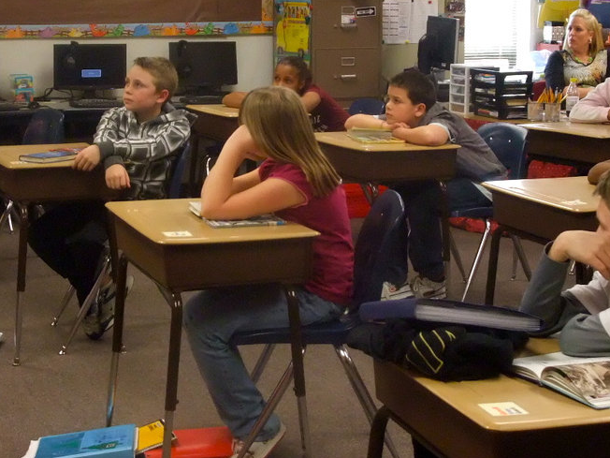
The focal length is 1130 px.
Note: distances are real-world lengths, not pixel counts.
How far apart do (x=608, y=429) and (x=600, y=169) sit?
2.35 m

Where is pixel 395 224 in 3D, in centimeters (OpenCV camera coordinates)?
(23, -1, 291)

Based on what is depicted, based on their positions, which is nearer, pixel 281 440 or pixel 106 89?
pixel 281 440

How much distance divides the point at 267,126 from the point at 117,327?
0.73 metres

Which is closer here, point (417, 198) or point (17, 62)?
point (417, 198)

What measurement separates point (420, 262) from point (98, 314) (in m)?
1.45

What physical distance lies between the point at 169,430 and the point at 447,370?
126cm

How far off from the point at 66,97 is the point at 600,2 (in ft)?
14.9

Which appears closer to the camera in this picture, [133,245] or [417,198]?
[133,245]

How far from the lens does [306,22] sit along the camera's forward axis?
801 cm

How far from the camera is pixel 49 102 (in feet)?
24.1

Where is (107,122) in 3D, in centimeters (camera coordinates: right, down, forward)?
(-76, -41, 427)

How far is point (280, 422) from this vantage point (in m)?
3.25

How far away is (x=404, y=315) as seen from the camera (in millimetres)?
1873

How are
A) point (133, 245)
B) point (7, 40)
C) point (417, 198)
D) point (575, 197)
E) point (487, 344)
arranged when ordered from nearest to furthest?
point (487, 344), point (133, 245), point (575, 197), point (417, 198), point (7, 40)

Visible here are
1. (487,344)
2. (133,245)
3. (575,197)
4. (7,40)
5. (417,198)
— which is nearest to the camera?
(487,344)

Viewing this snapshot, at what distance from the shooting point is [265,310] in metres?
3.01

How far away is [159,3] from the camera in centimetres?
791

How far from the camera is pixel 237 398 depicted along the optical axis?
3096 millimetres

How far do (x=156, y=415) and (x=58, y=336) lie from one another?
3.35 feet

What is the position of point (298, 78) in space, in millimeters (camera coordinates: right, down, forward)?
(-32, -773, 5784)

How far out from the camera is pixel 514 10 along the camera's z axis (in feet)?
30.6

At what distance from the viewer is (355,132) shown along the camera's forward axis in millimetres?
5068
